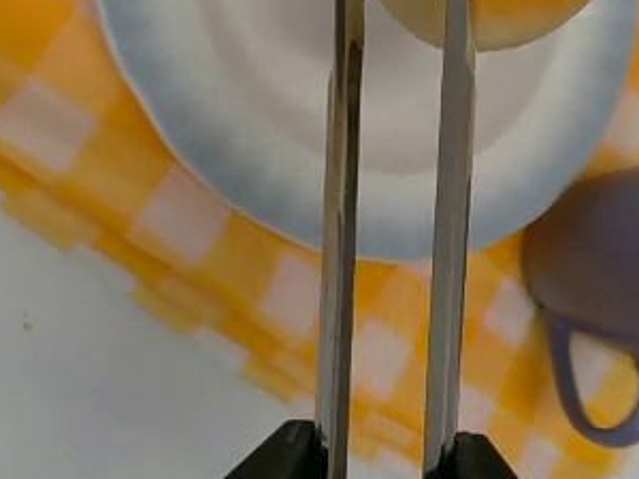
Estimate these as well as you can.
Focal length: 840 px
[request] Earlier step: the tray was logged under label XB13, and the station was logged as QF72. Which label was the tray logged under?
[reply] The tray was logged under label XB13.
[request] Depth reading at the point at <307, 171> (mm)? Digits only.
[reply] 288
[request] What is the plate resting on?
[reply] A checked cloth
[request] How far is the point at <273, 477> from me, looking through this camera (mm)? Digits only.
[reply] 114
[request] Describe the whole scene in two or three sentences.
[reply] A white plate with a blue-grey rim sits on an orange and white checked cloth, with a dark purplish-grey mug to its right. Two long metal gripper fingers reach up over the plate towards a partly visible yellow and orange item at the top. A plain pale surface shows at the lower left.
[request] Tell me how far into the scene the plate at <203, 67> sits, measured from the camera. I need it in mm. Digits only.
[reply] 274
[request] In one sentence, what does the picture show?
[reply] It shows a gripper's view of a table setting on a checked cloth, with its two metal fingers extended over the dish.
